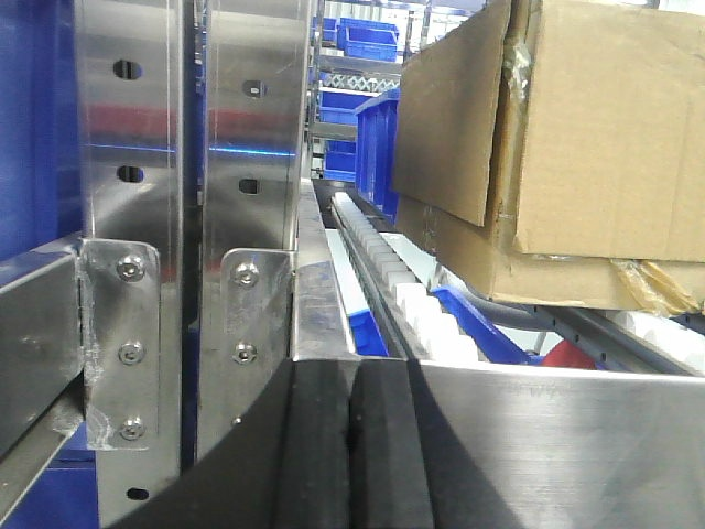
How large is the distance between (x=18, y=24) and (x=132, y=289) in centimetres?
14.4

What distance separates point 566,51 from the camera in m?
0.356

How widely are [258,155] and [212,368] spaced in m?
0.124

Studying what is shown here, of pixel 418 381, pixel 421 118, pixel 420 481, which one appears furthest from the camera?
pixel 421 118

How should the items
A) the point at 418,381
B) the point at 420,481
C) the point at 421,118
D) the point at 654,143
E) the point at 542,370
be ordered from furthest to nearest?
the point at 421,118, the point at 654,143, the point at 542,370, the point at 418,381, the point at 420,481

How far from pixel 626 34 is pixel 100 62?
322 mm

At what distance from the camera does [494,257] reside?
396mm

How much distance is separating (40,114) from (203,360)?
16.1 cm

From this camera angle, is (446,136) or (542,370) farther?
(446,136)

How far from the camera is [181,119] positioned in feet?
0.855

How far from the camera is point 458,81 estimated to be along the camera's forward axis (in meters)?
0.467

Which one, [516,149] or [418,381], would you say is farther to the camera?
[516,149]

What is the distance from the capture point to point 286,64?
26.4 cm

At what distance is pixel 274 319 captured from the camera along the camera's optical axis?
306 mm

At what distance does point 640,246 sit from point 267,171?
0.921 ft

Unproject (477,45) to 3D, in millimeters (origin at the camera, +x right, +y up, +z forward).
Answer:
(108, 153, 429)

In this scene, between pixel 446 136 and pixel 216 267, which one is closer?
pixel 216 267

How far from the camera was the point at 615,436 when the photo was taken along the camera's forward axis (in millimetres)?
202

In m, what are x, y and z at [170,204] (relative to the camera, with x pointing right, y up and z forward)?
(-0.084, 0.018, 0.271)

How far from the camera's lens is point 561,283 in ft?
1.307

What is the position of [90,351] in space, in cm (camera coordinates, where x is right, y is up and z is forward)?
(-13.3, -5.9, 29.2)

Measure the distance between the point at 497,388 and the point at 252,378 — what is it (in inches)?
6.54

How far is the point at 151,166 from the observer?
268mm
